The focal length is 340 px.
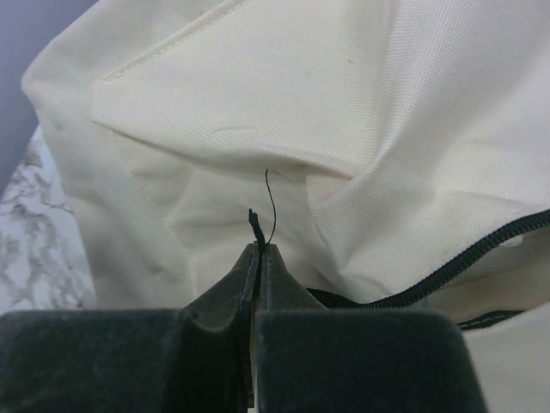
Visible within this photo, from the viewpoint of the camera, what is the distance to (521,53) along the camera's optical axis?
132 mm

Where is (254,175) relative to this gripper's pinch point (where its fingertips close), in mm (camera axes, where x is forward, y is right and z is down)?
(23, -6, -36)

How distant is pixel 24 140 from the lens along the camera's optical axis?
37.7 cm

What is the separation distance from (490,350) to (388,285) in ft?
0.21

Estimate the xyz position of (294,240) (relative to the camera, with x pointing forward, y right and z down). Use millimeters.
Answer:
(172, 8, 16)

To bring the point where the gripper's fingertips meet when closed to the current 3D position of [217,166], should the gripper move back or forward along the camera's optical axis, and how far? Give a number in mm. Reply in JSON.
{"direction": "forward", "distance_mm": 27}

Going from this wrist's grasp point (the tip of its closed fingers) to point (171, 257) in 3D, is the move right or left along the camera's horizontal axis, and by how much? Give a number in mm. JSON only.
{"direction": "left", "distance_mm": 61}

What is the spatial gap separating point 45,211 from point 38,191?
0.03 m

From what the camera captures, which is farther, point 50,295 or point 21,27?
point 21,27

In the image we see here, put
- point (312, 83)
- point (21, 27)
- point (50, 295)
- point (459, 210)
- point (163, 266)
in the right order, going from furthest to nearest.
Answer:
point (21, 27), point (50, 295), point (163, 266), point (312, 83), point (459, 210)

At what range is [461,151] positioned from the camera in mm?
139

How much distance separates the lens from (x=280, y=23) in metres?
0.17

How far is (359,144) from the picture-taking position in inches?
5.70

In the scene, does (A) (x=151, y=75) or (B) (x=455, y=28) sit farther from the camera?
(A) (x=151, y=75)

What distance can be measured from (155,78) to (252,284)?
0.14 meters

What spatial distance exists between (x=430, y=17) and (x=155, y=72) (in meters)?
0.14

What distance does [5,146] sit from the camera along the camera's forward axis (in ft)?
1.21

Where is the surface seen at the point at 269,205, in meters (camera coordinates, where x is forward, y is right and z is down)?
(0.174, -0.004, -0.002)

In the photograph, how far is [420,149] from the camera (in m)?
0.14

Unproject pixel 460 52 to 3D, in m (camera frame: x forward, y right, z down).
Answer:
(0.129, 0.070, -0.060)

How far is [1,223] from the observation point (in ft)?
1.14

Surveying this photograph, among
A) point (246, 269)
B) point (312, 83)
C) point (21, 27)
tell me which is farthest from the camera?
point (21, 27)

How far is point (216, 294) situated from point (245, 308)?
12mm

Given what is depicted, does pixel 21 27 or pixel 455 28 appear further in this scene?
pixel 21 27

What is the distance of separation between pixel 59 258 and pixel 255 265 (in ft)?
0.86

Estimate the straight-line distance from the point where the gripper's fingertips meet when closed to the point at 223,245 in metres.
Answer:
0.06

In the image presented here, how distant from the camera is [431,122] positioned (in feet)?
0.44
